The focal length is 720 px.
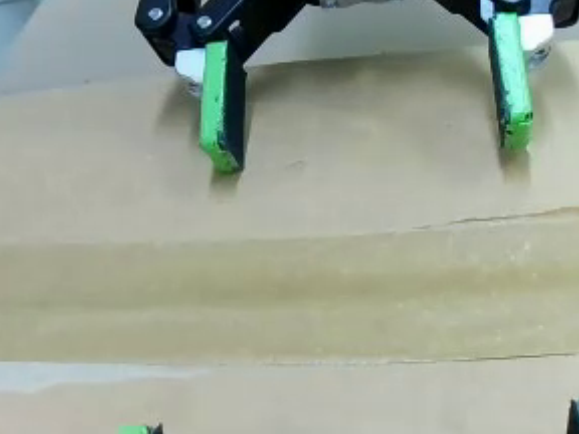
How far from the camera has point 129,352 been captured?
0.176 m

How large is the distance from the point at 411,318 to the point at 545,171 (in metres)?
0.063

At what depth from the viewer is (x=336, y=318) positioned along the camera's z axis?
6.84 inches

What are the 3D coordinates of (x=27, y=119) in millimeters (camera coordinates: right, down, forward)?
(-98, -37, 259)

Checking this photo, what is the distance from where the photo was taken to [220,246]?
7.75 inches

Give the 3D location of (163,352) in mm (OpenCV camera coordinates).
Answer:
(-31, 33, 174)

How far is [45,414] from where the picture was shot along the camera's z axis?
0.546 feet

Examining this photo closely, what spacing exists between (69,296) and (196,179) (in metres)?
0.053

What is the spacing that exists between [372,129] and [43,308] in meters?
0.111

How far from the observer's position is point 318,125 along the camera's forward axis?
22.7 cm

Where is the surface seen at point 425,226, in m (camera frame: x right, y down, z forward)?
(0.036, 0.002, 0.190)

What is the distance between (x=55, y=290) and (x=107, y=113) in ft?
0.265

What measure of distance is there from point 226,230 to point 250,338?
3.8 centimetres

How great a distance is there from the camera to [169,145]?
23.2cm

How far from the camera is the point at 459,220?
190 millimetres

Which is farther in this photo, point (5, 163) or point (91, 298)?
point (5, 163)

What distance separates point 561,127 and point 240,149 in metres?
0.098

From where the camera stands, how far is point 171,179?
21.9 centimetres

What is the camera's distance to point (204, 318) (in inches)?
7.09

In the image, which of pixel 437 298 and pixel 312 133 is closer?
pixel 437 298
